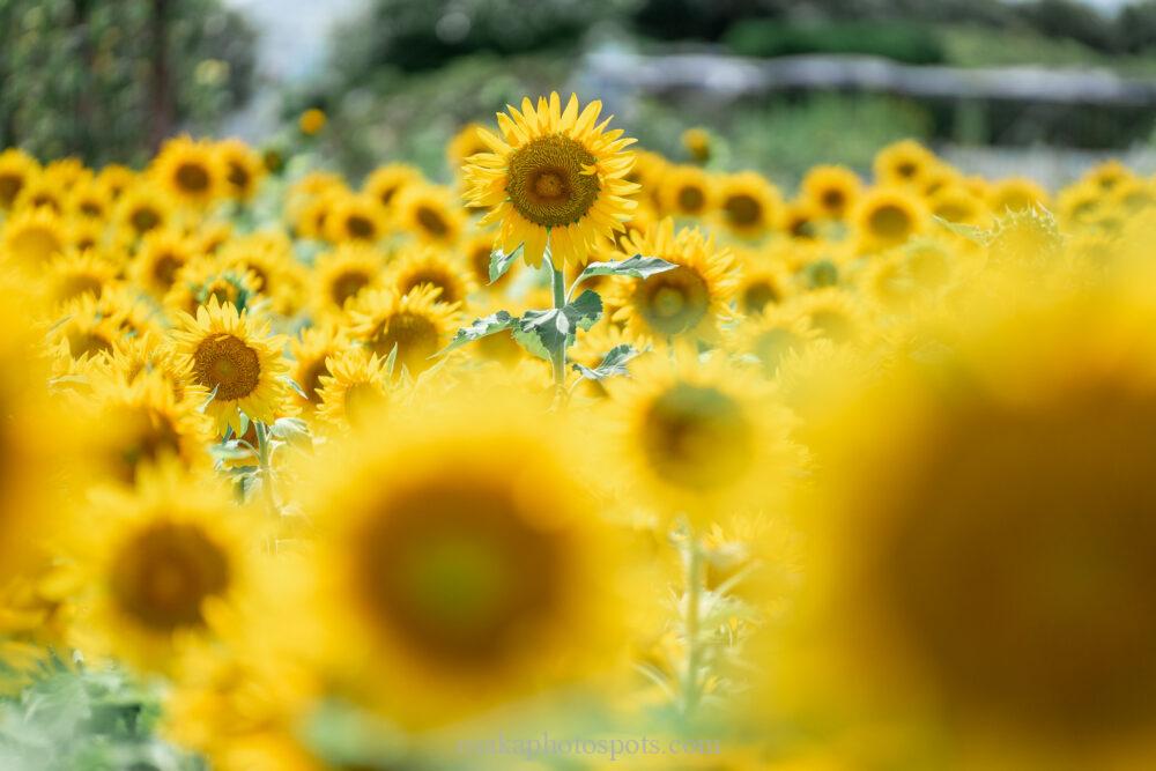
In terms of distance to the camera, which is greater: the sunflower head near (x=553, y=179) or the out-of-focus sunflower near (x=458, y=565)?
The sunflower head is deeper.

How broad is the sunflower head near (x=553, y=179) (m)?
It measures about 0.16 m.

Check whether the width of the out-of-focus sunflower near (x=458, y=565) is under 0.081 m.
nope

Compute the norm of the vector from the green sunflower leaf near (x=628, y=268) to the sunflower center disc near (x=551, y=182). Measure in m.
approx 0.13 m

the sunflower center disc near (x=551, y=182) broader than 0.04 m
yep

